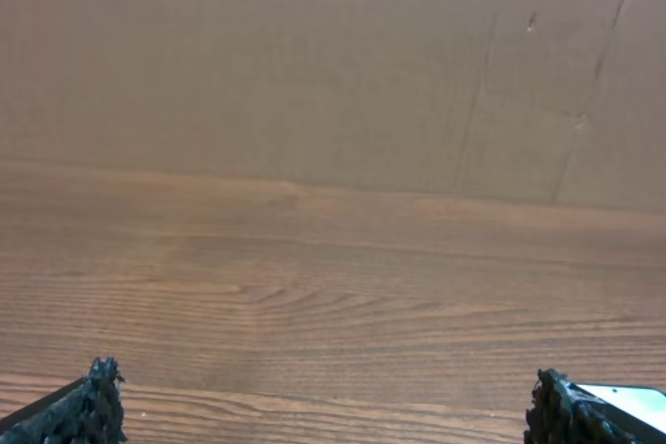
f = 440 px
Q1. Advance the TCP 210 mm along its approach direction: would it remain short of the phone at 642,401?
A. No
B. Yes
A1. A.

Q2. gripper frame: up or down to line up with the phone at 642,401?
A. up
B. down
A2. B.

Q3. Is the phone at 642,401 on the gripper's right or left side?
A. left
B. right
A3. B.

